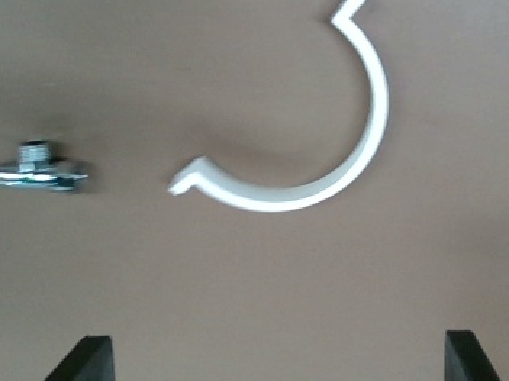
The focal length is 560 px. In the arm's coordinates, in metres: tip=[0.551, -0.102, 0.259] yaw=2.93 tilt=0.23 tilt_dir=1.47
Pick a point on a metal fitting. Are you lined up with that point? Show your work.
Metal fitting: pixel (39, 174)
Where the gripper would land: (293, 106)
Gap right in the image ≈ -0.188 m
Gap up in the image ≈ -0.042 m
Image right, in the arm's axes = (cos(yaw), sin(yaw)) = (cos(2.93), sin(2.93)) = (-0.978, 0.210)
Image up, in the arm's axes = (-sin(yaw), cos(yaw)) = (-0.210, -0.978)
Move = gap right · image right + gap up · image up = -0.188 · (-0.978, 0.210) + (-0.042) · (-0.210, -0.978) = (0.193, 0.002) m
Goal = tip + move = (0.551, -0.102) + (0.193, 0.002) = (0.744, -0.100) m
Distance to move = √(0.193² + 0.002²) = 0.193 m
Lined up (within 0.02 m)? 0.193 ≥ 0.02, so no
